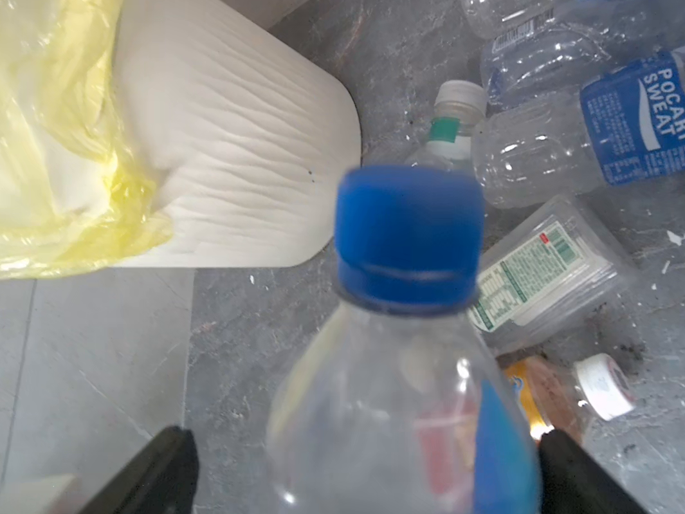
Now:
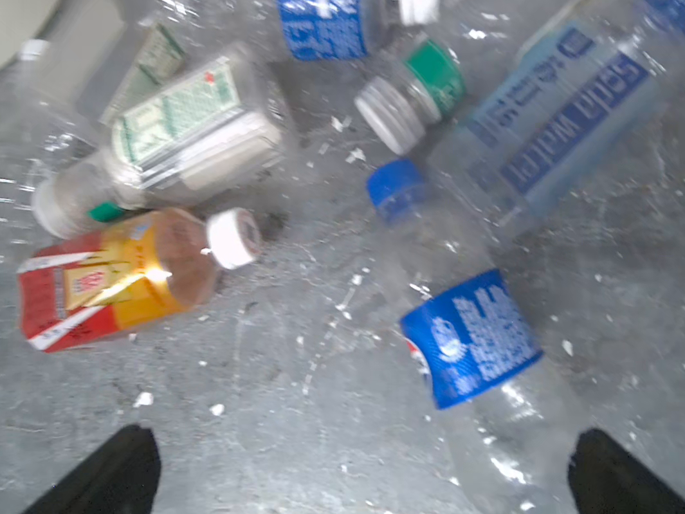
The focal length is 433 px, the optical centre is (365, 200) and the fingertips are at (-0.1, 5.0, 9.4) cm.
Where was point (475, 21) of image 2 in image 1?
out of view
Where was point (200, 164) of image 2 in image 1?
[548, 315]
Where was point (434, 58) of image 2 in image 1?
out of view
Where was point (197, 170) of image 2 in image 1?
[545, 320]
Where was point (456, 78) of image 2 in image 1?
out of view
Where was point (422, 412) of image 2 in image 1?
out of view
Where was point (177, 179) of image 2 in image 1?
[532, 335]
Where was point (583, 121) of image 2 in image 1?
out of view
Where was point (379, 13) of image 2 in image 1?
out of view
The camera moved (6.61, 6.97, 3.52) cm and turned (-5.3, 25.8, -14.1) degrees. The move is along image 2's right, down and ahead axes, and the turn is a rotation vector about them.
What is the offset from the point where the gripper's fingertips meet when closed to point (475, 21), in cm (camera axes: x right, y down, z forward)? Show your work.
Same point in image 1: out of view, so can't triangulate
Estimated depth ≈ 21.9 cm
Right of the camera ≈ 5.6 cm
Down from the camera ≈ -8.5 cm
Offset = (right, down, depth) - fingertips = (5.6, -8.5, 21.9) - (-0.1, 5.0, 9.4) = (5.7, -13.5, 12.5) cm
Would closing now pinch that exact spot? no
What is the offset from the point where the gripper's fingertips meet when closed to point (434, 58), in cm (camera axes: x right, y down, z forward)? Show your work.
Same point in image 1: out of view, so can't triangulate
Estimated depth ≈ 22.4 cm
Right of the camera ≈ 3.6 cm
Down from the camera ≈ -6.9 cm
Offset = (right, down, depth) - fingertips = (3.6, -6.9, 22.4) - (-0.1, 5.0, 9.4) = (3.7, -11.9, 13.0) cm
Would closing now pinch that exact spot? no
